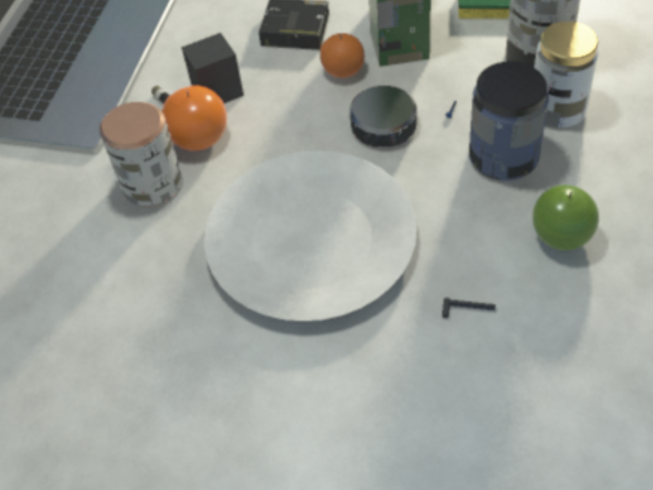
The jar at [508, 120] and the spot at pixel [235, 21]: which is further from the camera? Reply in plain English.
the spot at pixel [235, 21]
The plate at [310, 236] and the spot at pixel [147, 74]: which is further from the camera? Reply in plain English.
the spot at pixel [147, 74]
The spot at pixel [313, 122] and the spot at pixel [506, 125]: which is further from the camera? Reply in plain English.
the spot at pixel [313, 122]
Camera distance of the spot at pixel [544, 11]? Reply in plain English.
The camera is 110.7 cm from the spot at pixel [544, 11].
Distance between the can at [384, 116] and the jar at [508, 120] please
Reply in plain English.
It comes to 17.8 cm.
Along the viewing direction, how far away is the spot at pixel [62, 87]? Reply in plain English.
The camera is 123.7 cm from the spot at pixel [62, 87].
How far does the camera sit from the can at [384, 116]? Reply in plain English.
It's roughly 113.1 cm from the lens.
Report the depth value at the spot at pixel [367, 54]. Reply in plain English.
Somewhere near 125.1 cm.
